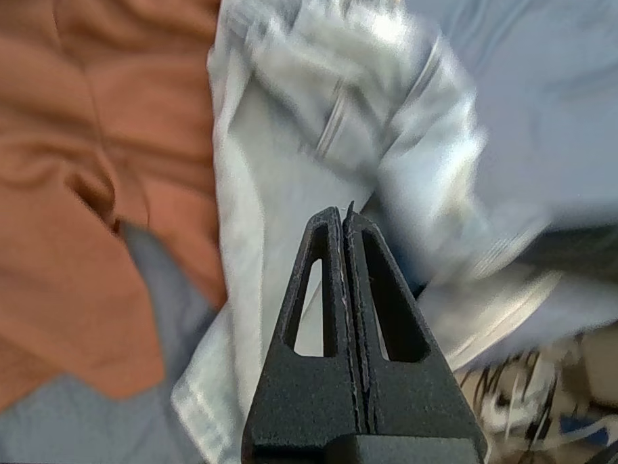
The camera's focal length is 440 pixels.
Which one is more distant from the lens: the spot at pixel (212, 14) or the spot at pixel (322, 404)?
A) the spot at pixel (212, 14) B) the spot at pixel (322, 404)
A
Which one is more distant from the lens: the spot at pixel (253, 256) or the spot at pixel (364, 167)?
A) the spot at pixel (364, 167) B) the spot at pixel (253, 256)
A
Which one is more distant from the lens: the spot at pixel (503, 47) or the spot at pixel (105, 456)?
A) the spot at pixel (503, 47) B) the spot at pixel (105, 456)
A
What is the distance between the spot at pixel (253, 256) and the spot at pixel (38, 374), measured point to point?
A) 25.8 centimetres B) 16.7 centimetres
B
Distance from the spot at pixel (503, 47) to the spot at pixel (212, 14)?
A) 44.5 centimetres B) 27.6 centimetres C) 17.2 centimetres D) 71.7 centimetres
A
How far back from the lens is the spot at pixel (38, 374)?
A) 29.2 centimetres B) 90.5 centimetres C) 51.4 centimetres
A
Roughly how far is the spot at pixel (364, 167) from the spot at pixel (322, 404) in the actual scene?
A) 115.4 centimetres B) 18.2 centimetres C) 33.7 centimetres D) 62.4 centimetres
C
